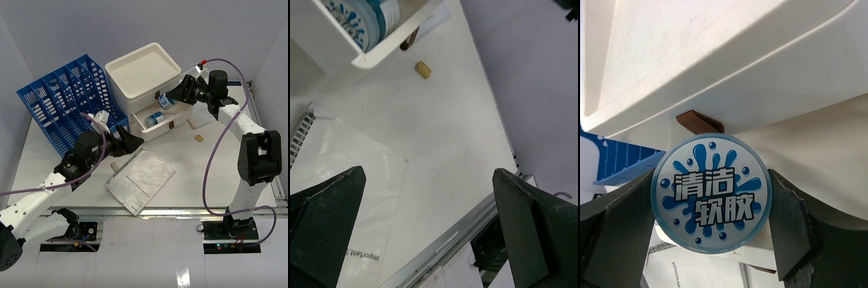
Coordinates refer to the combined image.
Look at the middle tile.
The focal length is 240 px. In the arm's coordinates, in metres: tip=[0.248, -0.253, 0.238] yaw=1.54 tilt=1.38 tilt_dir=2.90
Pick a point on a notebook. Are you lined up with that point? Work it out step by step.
Notebook: at (350, 149)
Spot straight below the gripper: (305, 206)
Gap right in the picture ≈ 0.037 m
Gap up in the picture ≈ 0.082 m
Picture right, in the arm's axes = (cos(yaw), sin(yaw)) = (cos(1.54), sin(1.54)) = (0.031, 1.000)
Picture up, in the arm's axes = (-sin(yaw), cos(yaw)) = (-1.000, 0.031)
Move = gap right × picture right + gap up × picture up = 0.037 × (0.031, 1.000) + 0.082 × (-1.000, 0.031) = (-0.081, 0.040) m
Goal = tip + move = (0.248, -0.253) + (-0.081, 0.040) = (0.167, -0.213) m
Length of the move = √((-0.081)² + 0.040²) = 0.090 m
Lined up (within 0.02 m)? 0.090 ≥ 0.02, so no
